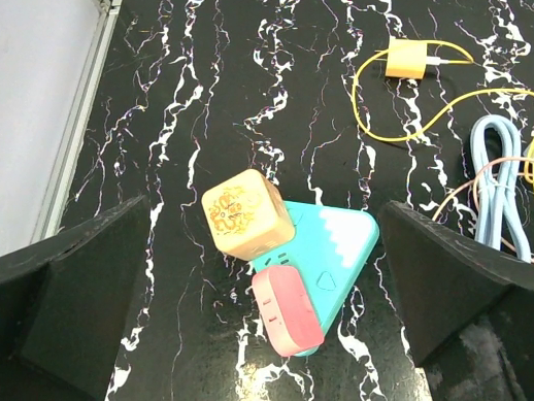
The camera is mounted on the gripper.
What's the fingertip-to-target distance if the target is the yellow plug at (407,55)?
362 millimeters.
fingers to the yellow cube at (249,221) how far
174 millimeters.
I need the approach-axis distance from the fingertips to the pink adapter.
21 millimeters.
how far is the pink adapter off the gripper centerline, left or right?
Right by 15 millimeters.
